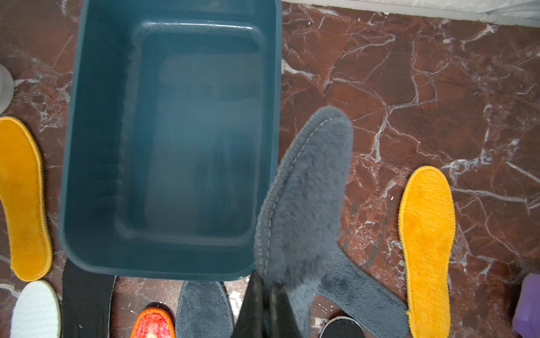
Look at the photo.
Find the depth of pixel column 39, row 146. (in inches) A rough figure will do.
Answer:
12 in
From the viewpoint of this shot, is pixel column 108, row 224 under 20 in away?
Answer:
Yes
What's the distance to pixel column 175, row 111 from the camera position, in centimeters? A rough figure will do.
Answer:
29 cm
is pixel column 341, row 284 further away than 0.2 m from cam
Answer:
Yes
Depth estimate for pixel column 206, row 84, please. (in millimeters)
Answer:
294 mm
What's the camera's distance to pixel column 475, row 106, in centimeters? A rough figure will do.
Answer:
30 cm
